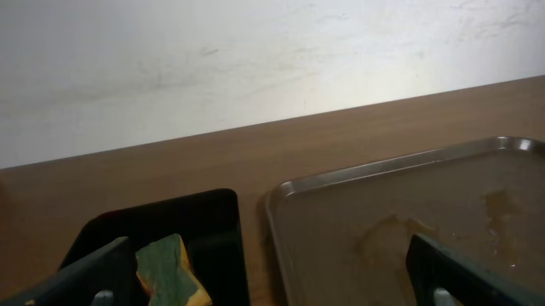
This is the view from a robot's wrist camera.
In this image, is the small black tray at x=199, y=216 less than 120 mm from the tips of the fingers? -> Nope.
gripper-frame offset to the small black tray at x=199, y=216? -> 94 mm to the left, 155 mm down, 210 mm forward.
